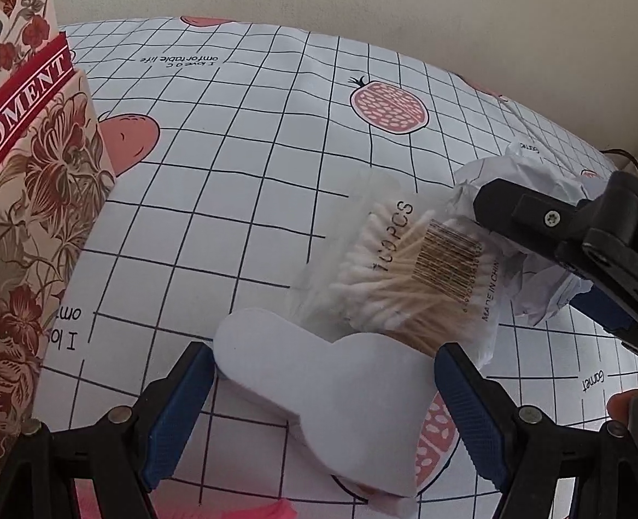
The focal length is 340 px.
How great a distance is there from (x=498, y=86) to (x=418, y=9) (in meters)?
0.15

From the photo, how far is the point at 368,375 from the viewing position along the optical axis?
4.22 inches

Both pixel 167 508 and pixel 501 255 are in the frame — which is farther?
pixel 501 255

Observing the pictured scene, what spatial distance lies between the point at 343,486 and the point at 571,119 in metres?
0.52

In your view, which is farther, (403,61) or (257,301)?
(403,61)

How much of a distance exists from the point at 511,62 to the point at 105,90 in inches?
16.99

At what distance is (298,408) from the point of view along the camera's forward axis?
0.329 ft

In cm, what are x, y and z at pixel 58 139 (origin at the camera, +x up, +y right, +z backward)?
(4.5, -9.8, -9.2)

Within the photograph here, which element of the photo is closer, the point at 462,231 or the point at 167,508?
the point at 167,508

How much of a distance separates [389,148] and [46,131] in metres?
0.19

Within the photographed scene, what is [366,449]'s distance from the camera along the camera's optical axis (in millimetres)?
96

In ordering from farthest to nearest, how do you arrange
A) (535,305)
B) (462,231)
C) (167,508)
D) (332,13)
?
(332,13)
(462,231)
(535,305)
(167,508)

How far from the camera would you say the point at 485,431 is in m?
0.07

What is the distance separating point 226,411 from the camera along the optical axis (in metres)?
0.11

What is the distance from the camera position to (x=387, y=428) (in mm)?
100

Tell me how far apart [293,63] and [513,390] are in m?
0.27

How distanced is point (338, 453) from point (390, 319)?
50 millimetres

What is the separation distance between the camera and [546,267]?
107 millimetres

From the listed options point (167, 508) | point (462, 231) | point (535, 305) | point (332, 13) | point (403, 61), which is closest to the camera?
point (167, 508)

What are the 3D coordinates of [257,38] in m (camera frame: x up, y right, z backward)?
(0.196, -0.055, -0.248)

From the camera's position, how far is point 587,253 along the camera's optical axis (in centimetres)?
6.3

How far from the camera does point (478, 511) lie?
0.351 ft

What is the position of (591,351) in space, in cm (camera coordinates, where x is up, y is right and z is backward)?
(-6.1, 18.1, -16.2)
